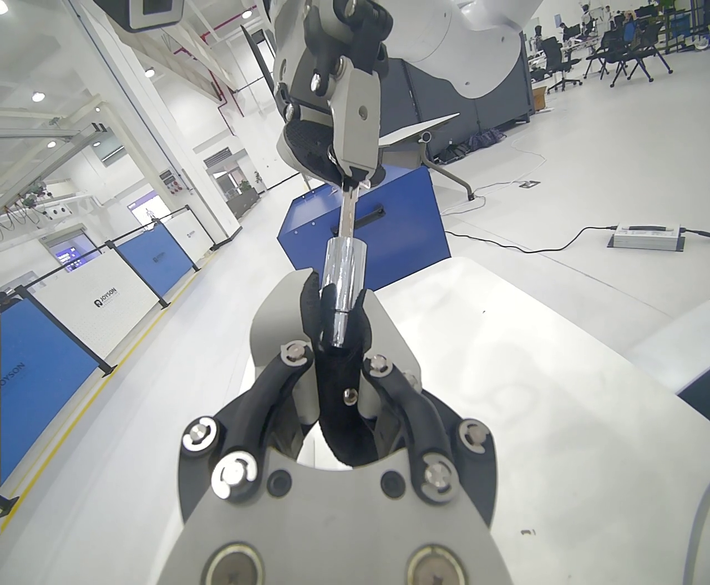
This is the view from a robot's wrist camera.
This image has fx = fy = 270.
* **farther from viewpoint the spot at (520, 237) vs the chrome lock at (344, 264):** the spot at (520, 237)
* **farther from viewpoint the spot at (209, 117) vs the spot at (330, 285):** the spot at (209, 117)
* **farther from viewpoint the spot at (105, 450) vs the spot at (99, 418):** the spot at (99, 418)
